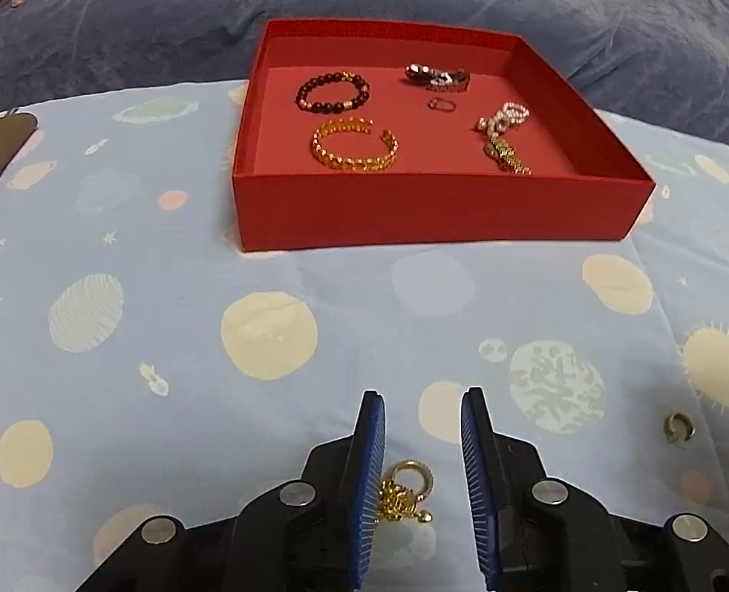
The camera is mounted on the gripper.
what's the real distance the small gold earring at (x=677, y=427) to the red tray at (x=445, y=210)
[centimetres] Digits only. -> 16.7
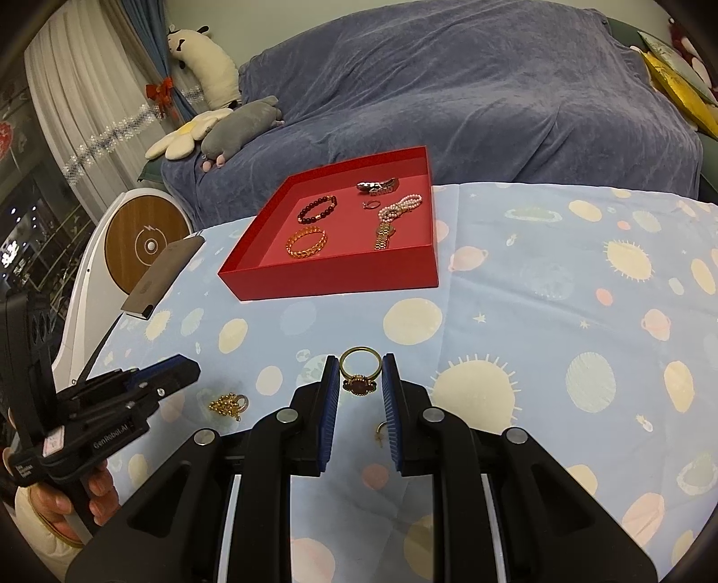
what's the real distance the red tray at (x=332, y=278) to the small gold earring at (x=378, y=432)
[centimetres] Digits only. -> 14.6
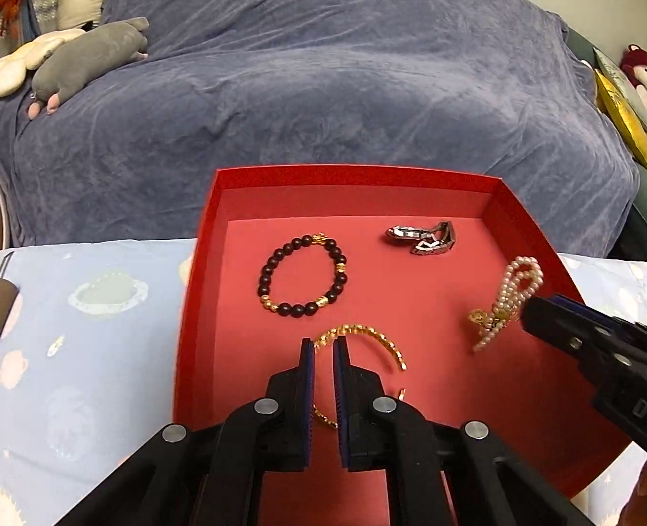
what's the real distance the blue-grey cover at (x=321, y=72) to the red tray at (x=354, y=175)
[centimetres] Digits only. -> 45.7
